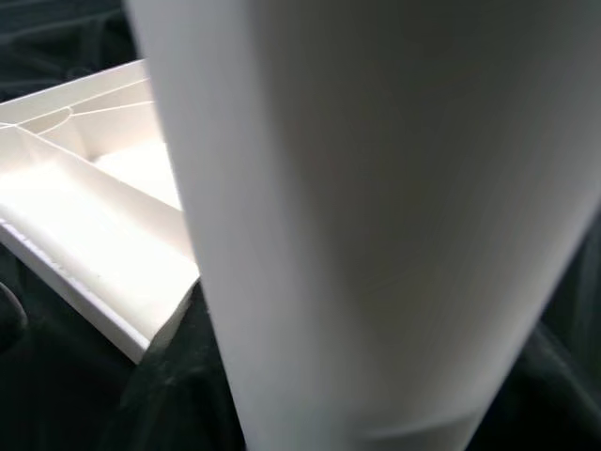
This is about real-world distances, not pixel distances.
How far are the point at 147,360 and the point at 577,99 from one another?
0.079m

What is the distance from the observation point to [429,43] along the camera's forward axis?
0.042 m

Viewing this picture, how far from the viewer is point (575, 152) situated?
0.072 metres

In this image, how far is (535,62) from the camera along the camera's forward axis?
0.163 ft

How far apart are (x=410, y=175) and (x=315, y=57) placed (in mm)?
18

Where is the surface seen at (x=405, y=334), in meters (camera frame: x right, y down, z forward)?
(0.015, 0.016, 0.054)

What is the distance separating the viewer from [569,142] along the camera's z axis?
2.64 inches

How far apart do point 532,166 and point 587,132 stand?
0.017 metres

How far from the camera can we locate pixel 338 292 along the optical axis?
52mm

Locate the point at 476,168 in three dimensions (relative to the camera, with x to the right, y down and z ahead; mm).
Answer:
(23, -7, 50)

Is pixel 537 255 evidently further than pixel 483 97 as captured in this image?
Yes

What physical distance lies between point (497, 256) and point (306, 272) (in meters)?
0.033

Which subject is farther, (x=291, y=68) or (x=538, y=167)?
(x=538, y=167)

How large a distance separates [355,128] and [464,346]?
3.7 cm

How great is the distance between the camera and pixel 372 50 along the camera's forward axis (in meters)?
0.042

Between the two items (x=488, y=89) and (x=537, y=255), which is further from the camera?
(x=537, y=255)

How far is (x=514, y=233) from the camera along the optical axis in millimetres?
66

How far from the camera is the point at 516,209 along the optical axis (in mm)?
64

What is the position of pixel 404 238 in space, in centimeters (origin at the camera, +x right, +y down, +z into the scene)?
(1.3, 0.2, 4.9)

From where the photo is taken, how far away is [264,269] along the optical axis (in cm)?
5.5
